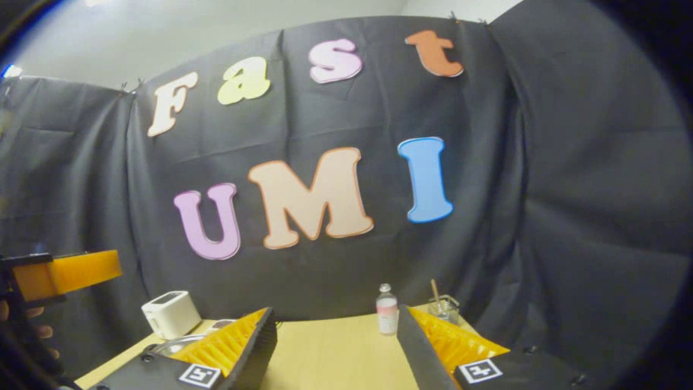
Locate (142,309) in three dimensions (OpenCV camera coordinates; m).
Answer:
(-0.685, 0.425, 0.516)

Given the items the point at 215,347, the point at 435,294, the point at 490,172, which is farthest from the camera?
the point at 490,172

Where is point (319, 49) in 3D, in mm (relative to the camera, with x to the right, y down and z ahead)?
(-99, -668, 816)

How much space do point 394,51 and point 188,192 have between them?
0.993 m

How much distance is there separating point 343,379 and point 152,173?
0.982m

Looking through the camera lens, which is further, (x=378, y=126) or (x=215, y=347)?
(x=378, y=126)

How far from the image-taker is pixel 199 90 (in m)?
0.781

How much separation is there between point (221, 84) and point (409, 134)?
2.485ft

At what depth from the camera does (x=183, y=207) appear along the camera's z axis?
730mm

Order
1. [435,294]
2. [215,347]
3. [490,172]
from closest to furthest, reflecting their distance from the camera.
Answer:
[215,347] < [435,294] < [490,172]

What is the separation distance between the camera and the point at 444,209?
0.782m

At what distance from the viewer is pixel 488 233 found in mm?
793

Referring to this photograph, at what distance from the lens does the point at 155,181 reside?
0.713 meters

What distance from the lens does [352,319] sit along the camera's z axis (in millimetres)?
729

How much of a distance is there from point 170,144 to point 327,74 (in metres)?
0.668

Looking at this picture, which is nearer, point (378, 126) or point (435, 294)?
point (435, 294)

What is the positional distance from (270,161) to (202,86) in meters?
0.503

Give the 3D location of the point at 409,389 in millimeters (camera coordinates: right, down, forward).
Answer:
(141, 457, 344)

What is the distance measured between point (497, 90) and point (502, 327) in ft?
3.611

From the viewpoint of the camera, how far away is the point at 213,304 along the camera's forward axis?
744 millimetres

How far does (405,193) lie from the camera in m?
0.788

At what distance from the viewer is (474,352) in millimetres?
78
